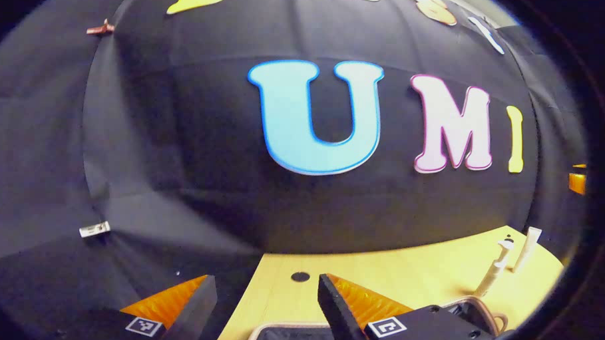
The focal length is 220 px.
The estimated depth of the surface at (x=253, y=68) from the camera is 464 mm.
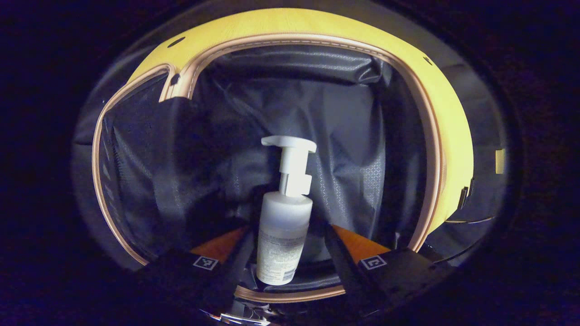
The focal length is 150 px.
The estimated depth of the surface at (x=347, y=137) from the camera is 144 mm.
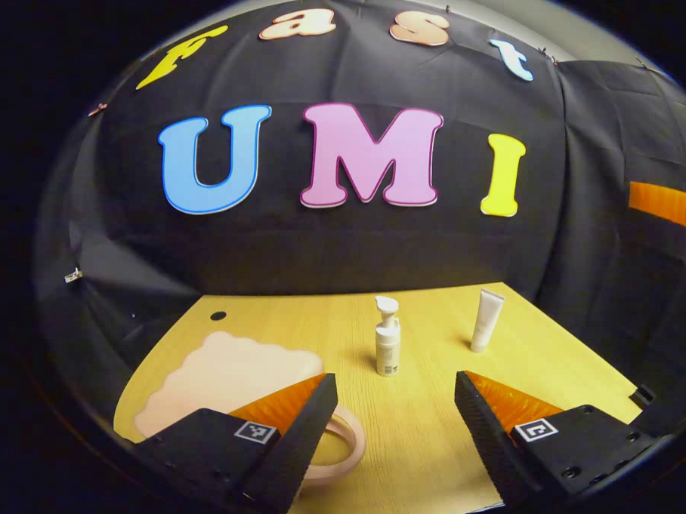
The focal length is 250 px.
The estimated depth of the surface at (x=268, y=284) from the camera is 744 mm.
